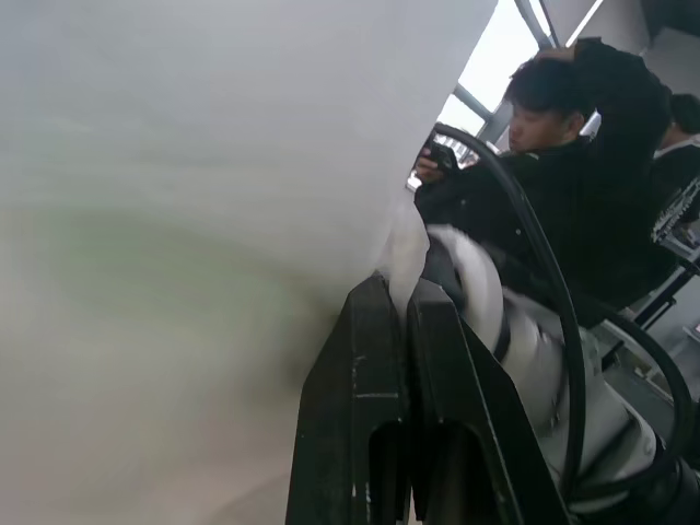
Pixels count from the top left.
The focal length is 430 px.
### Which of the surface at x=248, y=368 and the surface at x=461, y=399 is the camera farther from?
The surface at x=248, y=368.

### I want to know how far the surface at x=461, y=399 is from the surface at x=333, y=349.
Approx. 2.3 cm.

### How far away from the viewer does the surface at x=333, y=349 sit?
Approx. 7.3 cm.

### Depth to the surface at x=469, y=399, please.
Approx. 6.1 cm.

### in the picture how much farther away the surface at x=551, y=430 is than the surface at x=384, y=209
Approx. 9.2 cm.

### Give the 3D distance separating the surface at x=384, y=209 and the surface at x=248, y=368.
Approx. 4.1 cm.

